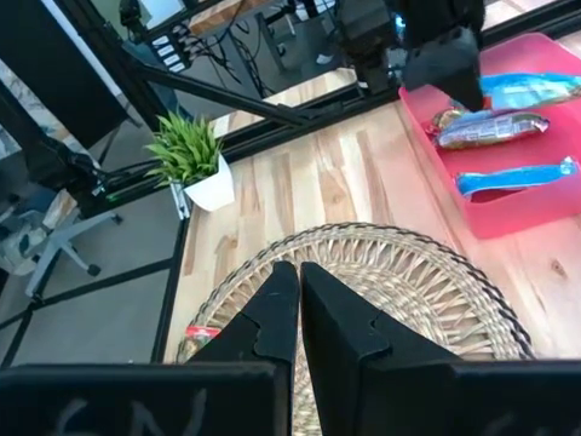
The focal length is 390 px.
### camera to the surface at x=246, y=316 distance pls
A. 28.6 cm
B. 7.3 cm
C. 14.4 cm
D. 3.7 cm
B

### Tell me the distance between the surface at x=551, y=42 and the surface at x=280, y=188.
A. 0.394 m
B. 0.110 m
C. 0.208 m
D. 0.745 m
A

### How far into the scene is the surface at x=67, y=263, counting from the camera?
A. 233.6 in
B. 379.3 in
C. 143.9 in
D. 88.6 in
D

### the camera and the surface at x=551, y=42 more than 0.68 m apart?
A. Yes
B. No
B

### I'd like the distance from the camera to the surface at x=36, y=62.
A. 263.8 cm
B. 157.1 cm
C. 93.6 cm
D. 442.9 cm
A

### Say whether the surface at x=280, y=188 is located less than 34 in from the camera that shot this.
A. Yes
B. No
A

